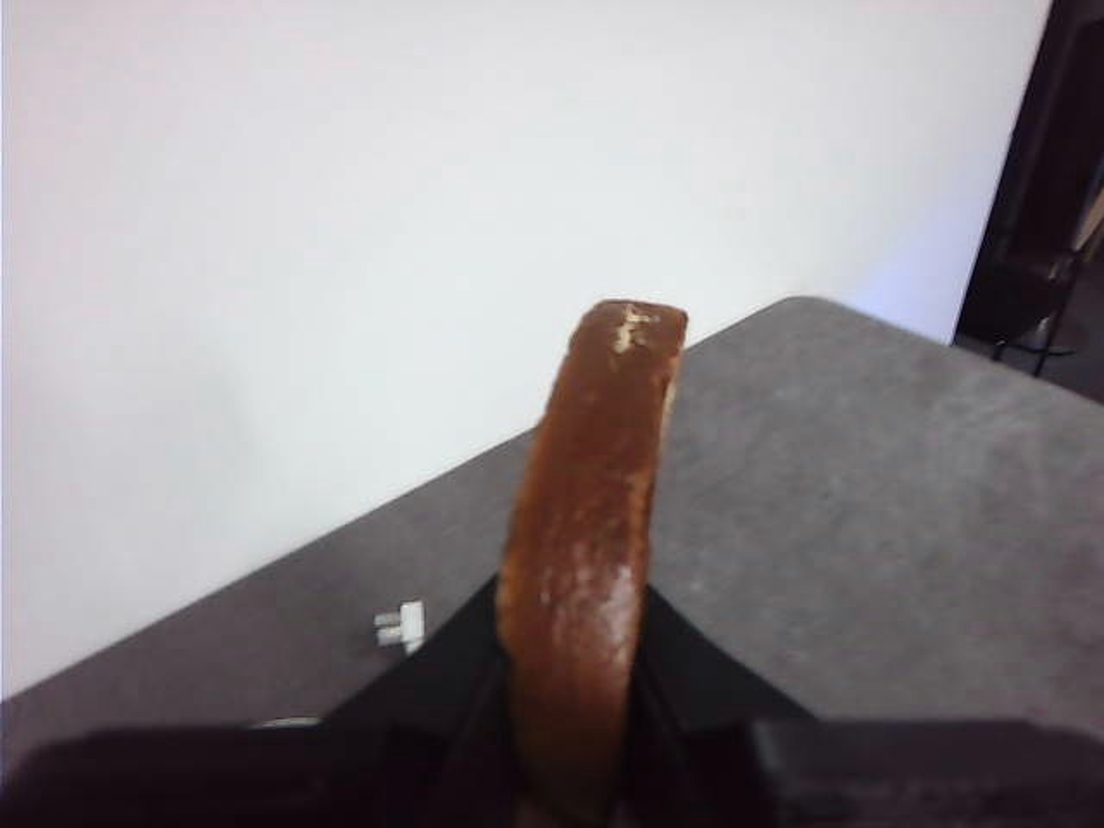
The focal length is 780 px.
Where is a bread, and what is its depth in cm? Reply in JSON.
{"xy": [573, 577], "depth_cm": 8.4}
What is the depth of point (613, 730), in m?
0.086
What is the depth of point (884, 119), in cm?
113.1
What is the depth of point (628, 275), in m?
0.891
